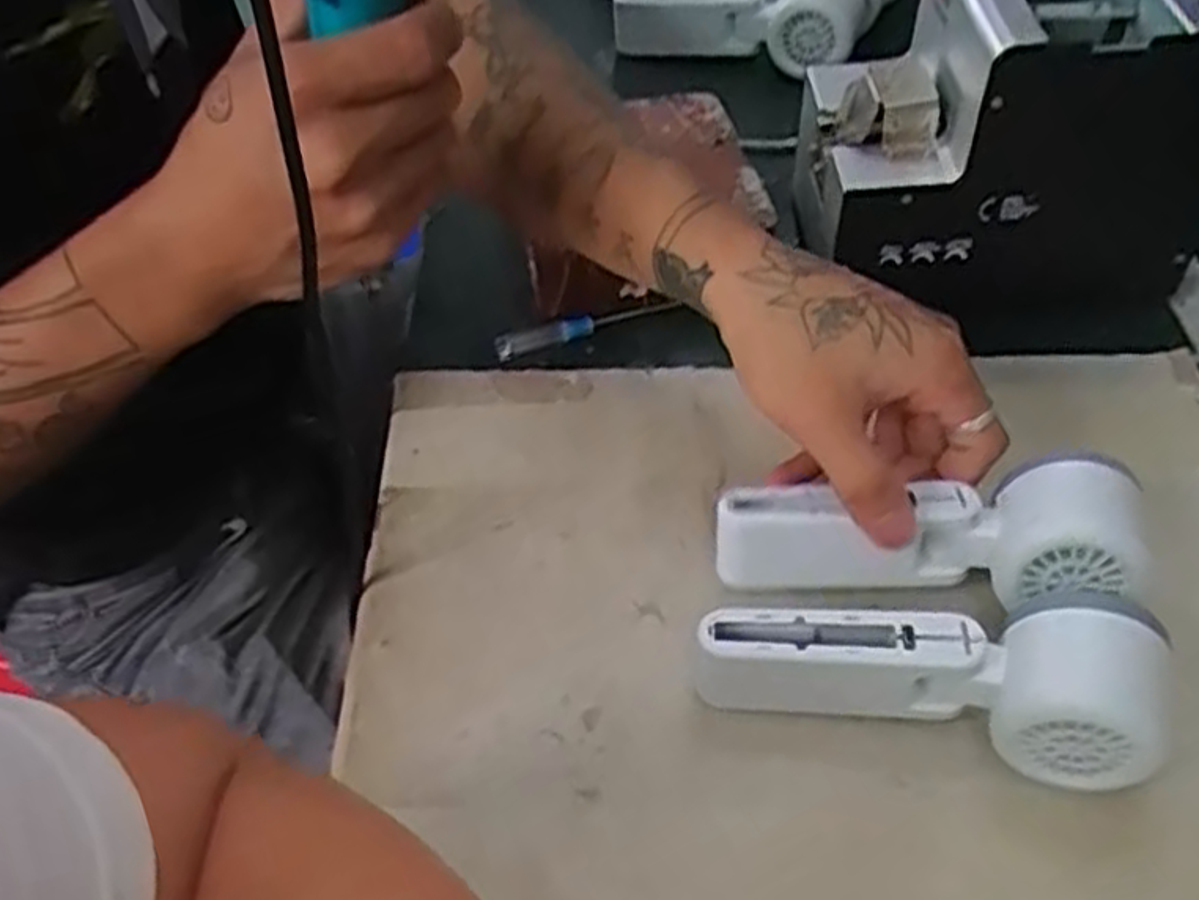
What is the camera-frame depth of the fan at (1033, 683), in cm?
40.4
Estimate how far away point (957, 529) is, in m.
0.415
